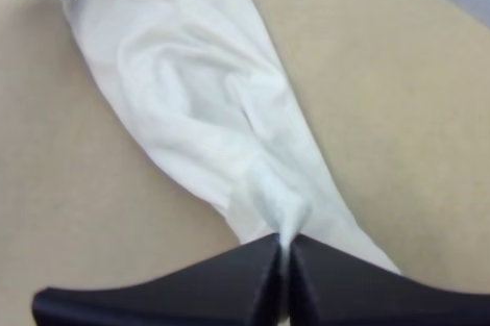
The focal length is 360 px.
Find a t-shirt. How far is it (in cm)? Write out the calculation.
Location: (187, 66)
Edges: (159, 167), (294, 95)
Size in the image = √((294 - 159)² + (167 - 95)²) = 153 px
Actual size ≈ 10.8 cm
Depth = focal length × actual size / size in the image = 360 × 10.8 / 153 = 25.4 cm
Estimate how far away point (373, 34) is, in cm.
31.9
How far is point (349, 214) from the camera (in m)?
0.25
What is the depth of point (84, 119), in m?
0.25
